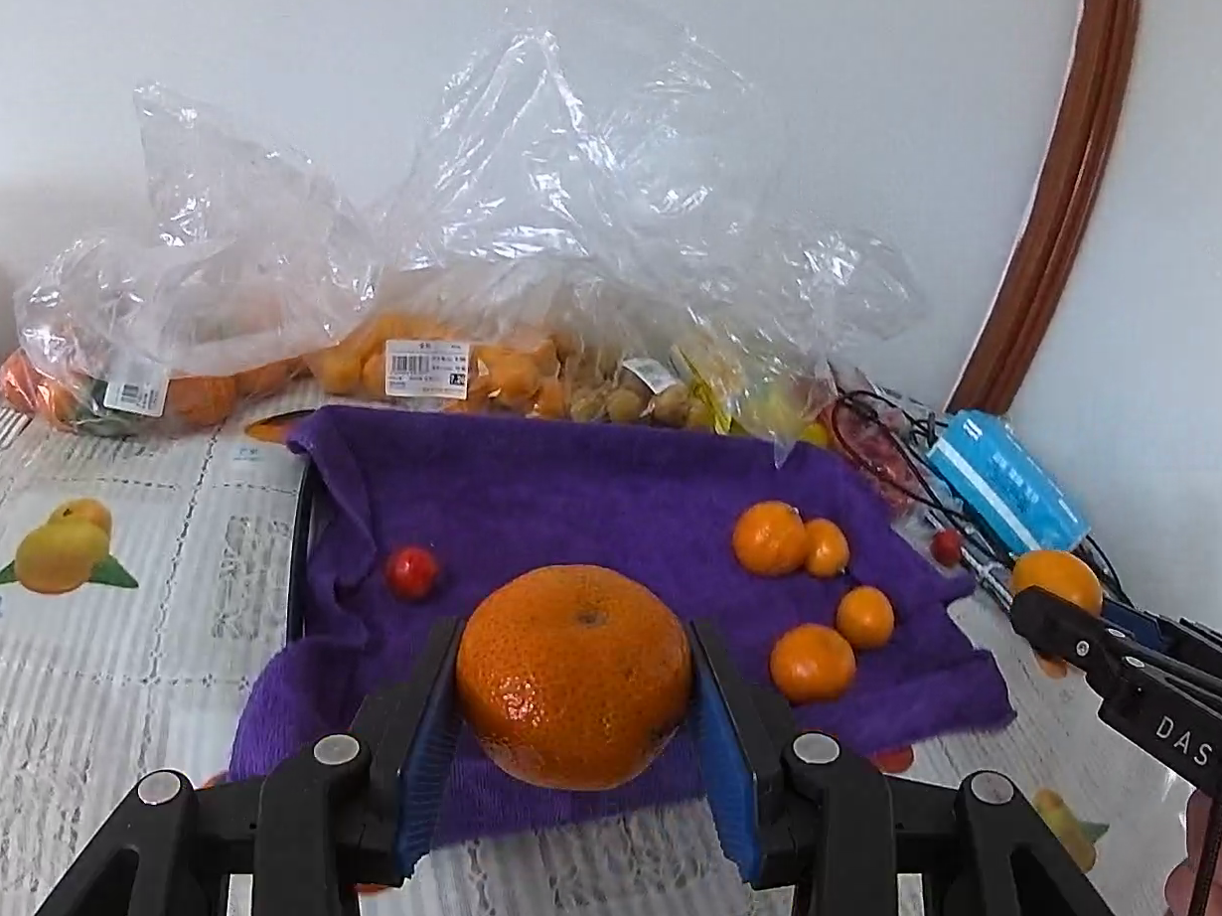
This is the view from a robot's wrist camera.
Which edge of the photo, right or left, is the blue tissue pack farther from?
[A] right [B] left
B
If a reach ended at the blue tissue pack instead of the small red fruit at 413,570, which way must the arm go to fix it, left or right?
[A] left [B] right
A
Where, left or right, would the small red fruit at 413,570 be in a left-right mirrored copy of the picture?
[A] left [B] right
B
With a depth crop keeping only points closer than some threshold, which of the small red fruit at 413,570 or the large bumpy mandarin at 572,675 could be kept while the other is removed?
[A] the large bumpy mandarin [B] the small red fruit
A
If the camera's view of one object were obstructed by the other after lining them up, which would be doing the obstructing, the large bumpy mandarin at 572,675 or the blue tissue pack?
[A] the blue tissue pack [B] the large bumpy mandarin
B
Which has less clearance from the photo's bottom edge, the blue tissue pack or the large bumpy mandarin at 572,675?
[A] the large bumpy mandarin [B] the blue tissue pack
A
